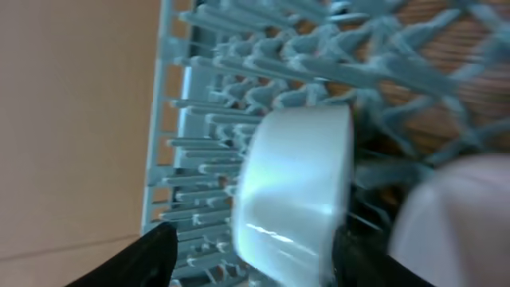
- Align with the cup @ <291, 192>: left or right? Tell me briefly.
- Horizontally, the cup @ <291, 192> is offset from the gripper to the right.
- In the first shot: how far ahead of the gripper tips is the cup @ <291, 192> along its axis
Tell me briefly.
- The gripper's remaining advance to be level with the cup @ <291, 192> is 0.028 m.
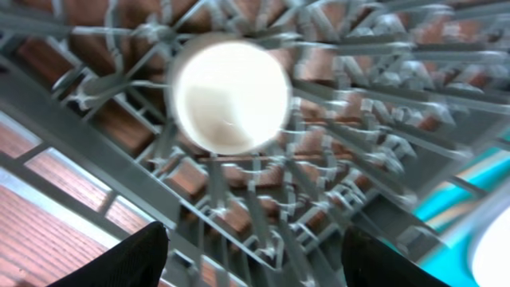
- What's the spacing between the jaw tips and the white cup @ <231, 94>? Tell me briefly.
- The white cup @ <231, 94> lies roughly 0.065 m from the fingertips.
